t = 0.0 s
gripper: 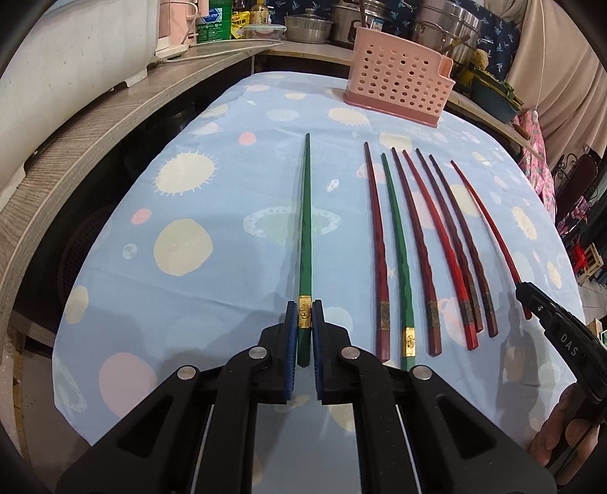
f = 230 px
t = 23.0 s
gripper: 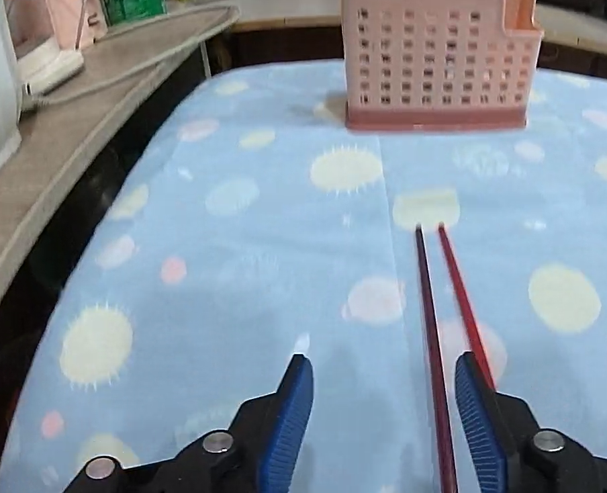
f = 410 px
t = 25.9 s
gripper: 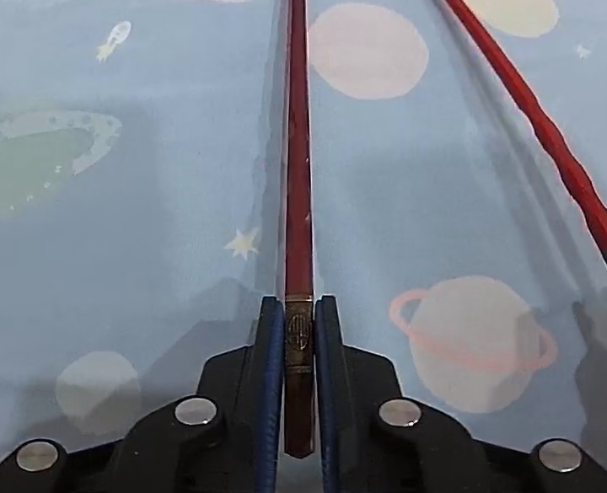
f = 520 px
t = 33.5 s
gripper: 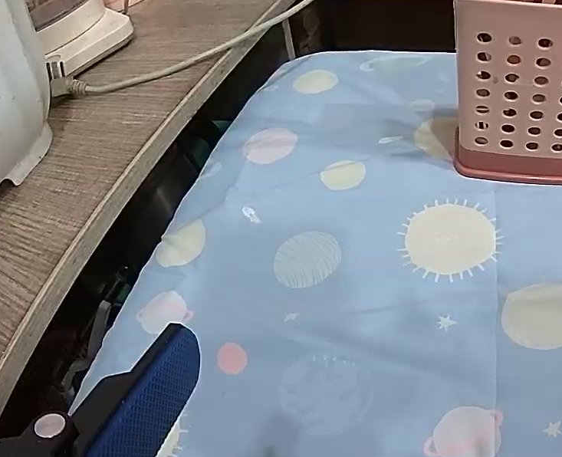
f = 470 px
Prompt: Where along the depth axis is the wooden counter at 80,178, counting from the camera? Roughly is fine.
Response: 344 mm.

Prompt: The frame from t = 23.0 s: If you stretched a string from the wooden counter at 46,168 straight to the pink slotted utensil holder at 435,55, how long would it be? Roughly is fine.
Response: 353 mm.

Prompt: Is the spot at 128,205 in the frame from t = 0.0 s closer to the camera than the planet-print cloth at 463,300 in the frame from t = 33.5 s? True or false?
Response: True.

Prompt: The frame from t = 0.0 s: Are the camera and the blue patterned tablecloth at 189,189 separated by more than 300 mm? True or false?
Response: False.

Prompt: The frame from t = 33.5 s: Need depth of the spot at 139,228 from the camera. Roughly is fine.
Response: 551 mm.

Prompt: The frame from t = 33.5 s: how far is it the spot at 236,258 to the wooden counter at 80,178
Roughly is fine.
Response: 139 mm.

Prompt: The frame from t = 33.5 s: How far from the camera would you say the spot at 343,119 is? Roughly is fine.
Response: 414 mm.

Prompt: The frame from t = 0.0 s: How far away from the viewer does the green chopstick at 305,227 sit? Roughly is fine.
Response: 176 mm.

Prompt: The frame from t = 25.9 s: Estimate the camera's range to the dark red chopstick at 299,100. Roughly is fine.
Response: 164 mm.

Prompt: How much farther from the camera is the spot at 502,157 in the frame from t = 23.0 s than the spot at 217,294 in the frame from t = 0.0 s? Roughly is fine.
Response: 195 mm.

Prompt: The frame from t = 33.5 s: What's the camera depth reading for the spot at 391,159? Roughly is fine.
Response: 365 mm.

